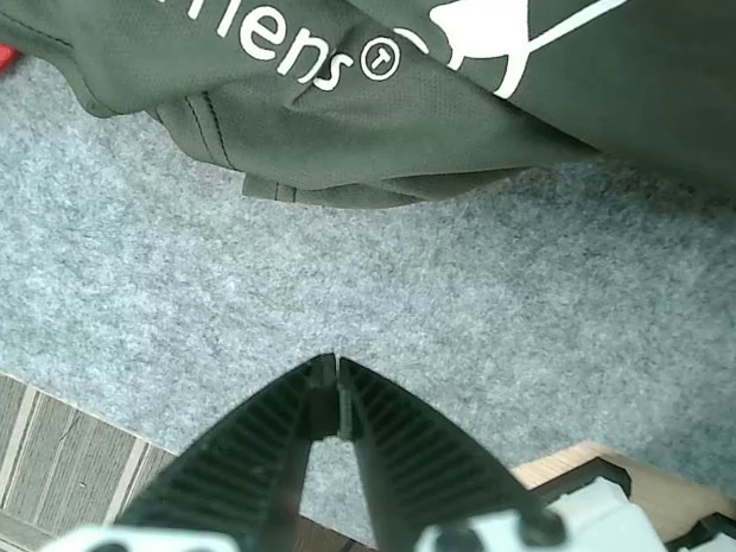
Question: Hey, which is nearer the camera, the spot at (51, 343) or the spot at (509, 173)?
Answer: The spot at (509, 173).

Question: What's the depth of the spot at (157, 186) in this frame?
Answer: 19.8 cm.

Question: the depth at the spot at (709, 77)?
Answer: 14.6 cm.

